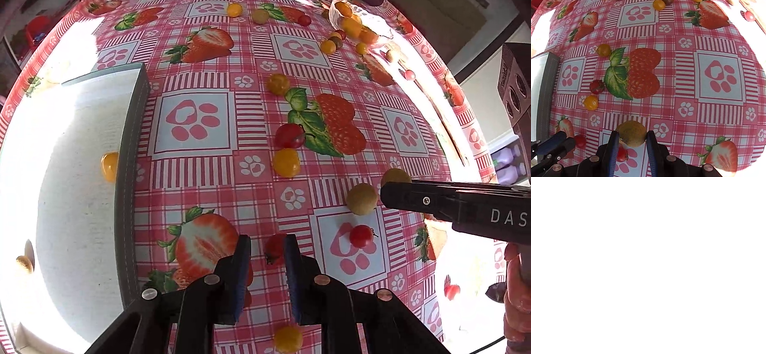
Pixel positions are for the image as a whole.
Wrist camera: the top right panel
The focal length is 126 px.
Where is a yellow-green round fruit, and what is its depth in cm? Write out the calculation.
Location: (632, 132)
Opposite edges: (626, 121), (639, 146)
Size in the image = √((639 - 626)² + (146 - 121)²) = 28 px
True size ≈ 2.6 cm
Distance = focal length · true size / size in the image = 126 · 2.6 / 28 = 11.7 cm
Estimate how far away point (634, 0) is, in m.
0.194
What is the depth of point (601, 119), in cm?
18.0
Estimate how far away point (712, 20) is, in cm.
13.9
